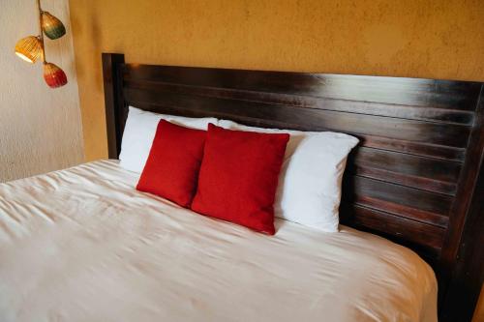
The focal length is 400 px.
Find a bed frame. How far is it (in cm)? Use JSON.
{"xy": [384, 166], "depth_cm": 167.3}
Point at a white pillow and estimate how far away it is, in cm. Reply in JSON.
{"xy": [309, 175], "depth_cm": 166.9}
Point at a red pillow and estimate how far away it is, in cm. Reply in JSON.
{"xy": [240, 177], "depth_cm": 165.4}
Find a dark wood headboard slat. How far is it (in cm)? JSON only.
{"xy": [321, 85], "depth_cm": 175.0}
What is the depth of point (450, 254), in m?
1.607
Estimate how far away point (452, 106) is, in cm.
150.0
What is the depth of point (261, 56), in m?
2.010
